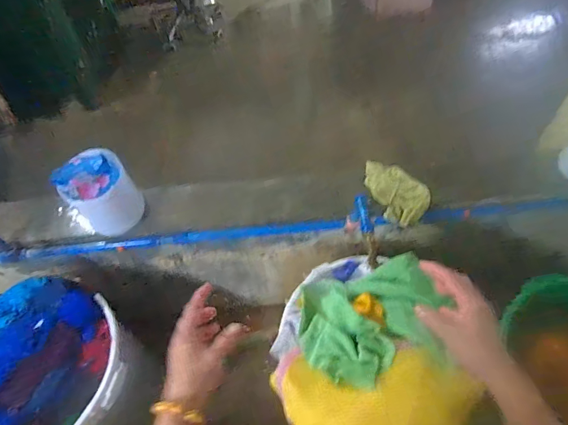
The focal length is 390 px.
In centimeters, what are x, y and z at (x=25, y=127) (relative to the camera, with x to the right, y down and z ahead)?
(-146.5, -48.1, 221.2)

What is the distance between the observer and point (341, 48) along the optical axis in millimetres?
2704

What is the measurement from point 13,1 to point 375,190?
202.2cm

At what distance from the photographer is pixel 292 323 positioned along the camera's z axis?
0.93 metres

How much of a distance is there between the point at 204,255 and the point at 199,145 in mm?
1703

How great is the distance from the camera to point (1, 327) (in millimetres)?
957

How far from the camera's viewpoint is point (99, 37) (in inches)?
88.45

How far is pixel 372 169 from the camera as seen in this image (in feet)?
3.50

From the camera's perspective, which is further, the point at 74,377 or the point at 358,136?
the point at 358,136

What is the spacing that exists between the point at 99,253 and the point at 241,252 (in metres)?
0.42

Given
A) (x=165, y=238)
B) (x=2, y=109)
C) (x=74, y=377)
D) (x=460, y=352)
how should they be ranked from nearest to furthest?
1. (x=460, y=352)
2. (x=74, y=377)
3. (x=165, y=238)
4. (x=2, y=109)

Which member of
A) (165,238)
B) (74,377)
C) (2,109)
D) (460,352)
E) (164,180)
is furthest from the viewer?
(164,180)

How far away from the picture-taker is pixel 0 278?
1180 millimetres

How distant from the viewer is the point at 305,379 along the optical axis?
0.85 meters

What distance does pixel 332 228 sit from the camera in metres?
1.11

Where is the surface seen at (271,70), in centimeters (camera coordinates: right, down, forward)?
(-8.3, -97.5, 267.3)

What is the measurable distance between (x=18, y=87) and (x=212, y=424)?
2.02m

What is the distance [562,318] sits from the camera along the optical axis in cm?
105.4

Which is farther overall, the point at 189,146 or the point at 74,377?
the point at 189,146

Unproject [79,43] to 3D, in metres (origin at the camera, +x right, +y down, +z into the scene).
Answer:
(-1.115, -0.924, 2.128)

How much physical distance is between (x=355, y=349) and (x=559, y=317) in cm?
61.3

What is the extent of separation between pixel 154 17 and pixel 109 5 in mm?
263

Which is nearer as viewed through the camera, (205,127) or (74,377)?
(74,377)
